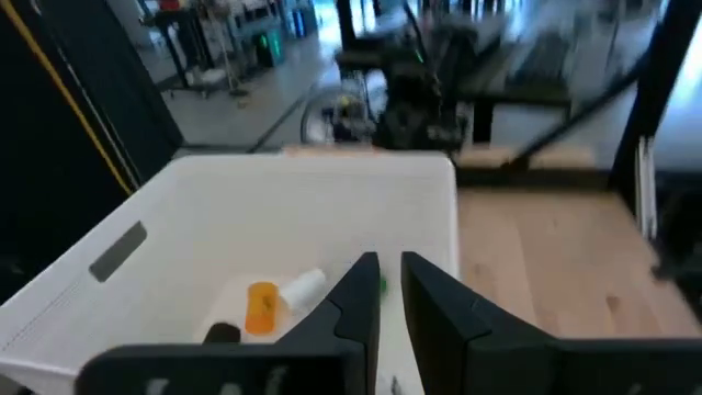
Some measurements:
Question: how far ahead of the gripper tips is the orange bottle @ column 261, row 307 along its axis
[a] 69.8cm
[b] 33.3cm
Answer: [b] 33.3cm

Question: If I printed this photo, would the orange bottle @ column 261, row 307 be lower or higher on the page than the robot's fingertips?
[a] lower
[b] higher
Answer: [a] lower

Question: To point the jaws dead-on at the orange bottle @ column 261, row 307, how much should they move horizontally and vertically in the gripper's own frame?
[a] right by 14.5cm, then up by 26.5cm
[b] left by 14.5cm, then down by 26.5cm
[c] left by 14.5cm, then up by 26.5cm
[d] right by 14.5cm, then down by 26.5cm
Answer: [b] left by 14.5cm, then down by 26.5cm

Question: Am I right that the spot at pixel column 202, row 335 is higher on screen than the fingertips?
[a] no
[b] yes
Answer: [a] no

